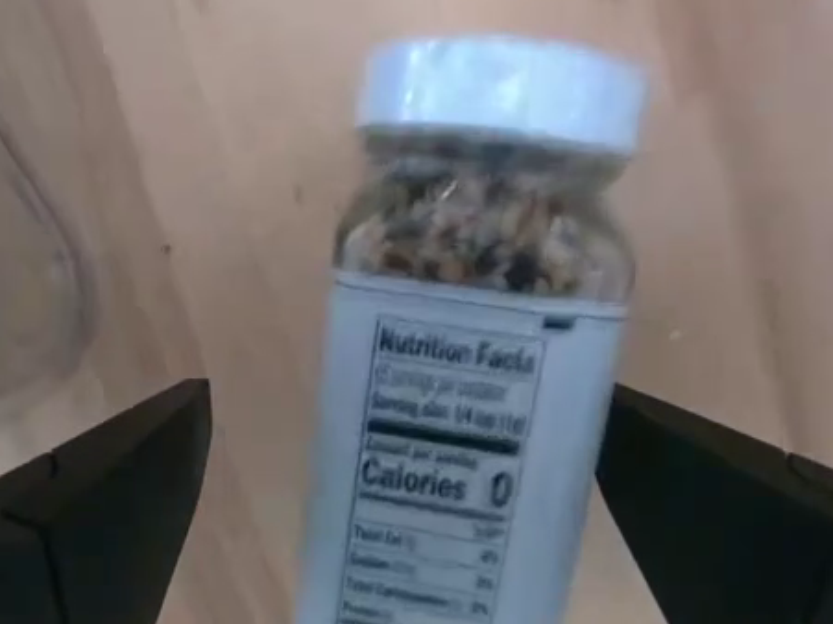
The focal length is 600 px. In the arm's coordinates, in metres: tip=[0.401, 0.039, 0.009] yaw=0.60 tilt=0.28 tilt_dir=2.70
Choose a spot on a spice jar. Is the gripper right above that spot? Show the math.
Spice jar: pixel (479, 335)
Spot straight below the gripper: (400, 406)
Gap right in the image ≈ 0.012 m
Gap up in the image ≈ 0.018 m
Image right, in the arm's axes = (cos(yaw), sin(yaw)) = (cos(0.60), sin(0.60)) = (0.825, 0.565)
Image up, in the arm's axes = (-sin(yaw), cos(yaw)) = (-0.565, 0.825)
Move = gap right * image right + gap up * image up = 0.012 * (0.825, 0.565) + 0.018 * (-0.565, 0.825) = (0.000, 0.022) m
Target = tip + move = (0.401, 0.039) + (0.000, 0.022) = (0.401, 0.061) m
Distance to move = sqrt(0.000^2 + 0.022^2) = 0.022 m
Lined up (within 0.02 m)? 0.022 >= 0.02, so no
